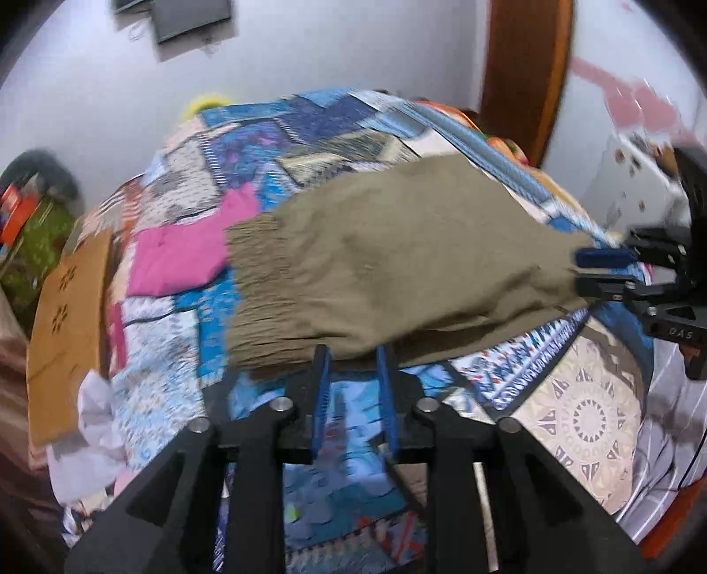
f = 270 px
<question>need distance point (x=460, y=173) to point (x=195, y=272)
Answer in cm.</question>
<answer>Approximately 41.8 cm.</answer>
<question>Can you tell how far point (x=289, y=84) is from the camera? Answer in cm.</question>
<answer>I'd estimate 119.7 cm.</answer>
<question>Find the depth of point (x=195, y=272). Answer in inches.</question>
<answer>About 13.5 in.</answer>
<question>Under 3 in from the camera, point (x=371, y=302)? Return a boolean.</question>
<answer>false</answer>
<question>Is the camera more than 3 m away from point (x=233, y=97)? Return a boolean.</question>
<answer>false</answer>
